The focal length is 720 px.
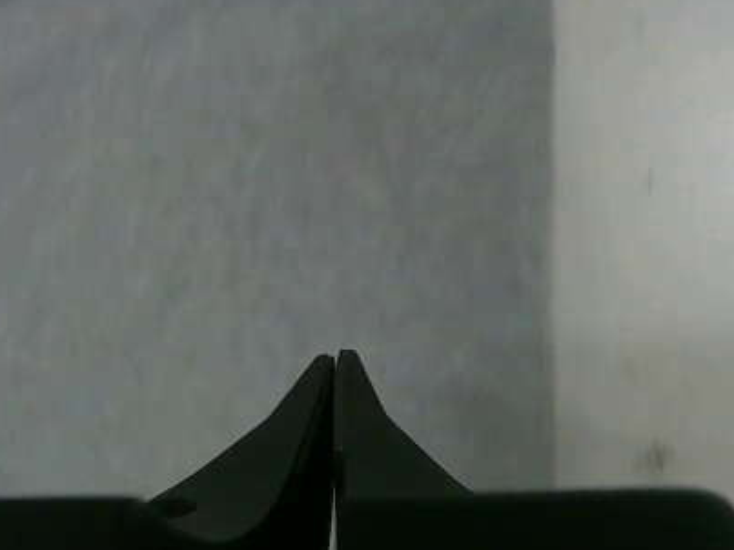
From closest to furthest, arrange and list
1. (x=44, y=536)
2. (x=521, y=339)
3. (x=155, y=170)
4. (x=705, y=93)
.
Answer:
1. (x=44, y=536)
2. (x=705, y=93)
3. (x=521, y=339)
4. (x=155, y=170)

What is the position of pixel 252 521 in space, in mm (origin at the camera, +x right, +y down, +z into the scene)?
(-11, 24, 68)

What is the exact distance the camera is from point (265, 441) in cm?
9.7

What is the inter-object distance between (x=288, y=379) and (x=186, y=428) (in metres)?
0.056

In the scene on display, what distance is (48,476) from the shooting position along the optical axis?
1.093ft

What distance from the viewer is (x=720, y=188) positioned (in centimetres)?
19.5

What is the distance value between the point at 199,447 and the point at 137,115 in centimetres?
14.1

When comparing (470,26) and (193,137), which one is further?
(193,137)

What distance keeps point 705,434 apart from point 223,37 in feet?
0.720

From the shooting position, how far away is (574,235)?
0.215m

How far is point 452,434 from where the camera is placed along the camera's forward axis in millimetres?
234

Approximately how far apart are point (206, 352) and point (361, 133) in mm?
107

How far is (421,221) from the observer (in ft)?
0.785

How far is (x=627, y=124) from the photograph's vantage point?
20.7cm

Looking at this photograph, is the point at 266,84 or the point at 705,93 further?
the point at 266,84

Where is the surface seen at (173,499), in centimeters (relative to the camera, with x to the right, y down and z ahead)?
(-2.1, 2.4, 7.6)

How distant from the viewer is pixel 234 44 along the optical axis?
0.277 meters

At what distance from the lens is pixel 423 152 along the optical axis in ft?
0.784

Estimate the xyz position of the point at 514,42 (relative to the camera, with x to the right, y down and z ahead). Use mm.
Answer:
(46, -72, 223)

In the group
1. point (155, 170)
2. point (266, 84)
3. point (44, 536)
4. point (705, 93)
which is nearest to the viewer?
point (44, 536)

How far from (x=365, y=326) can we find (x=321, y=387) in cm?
12.7

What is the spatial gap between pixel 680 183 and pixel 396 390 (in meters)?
0.110

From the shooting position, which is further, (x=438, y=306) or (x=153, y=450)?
(x=153, y=450)
